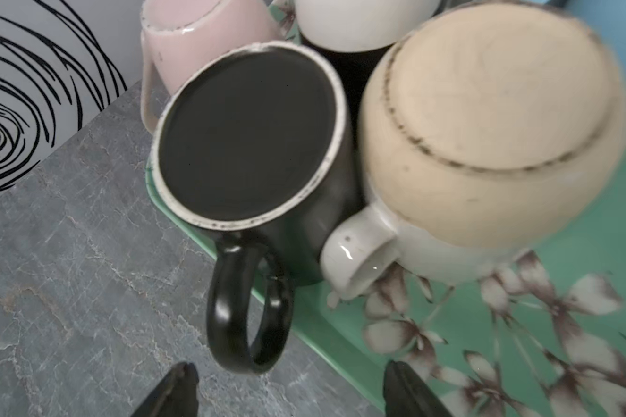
If the black mug located at (254, 173) started tipping sideways toward the cream mug located at (494, 129), which side of the black mug located at (254, 173), left or right as the camera sees it, would need a brace?
=> right
Would pushing the cream mug located at (494, 129) to the left, as seen from the camera, move it toward the black mug located at (254, 173)?
=> yes
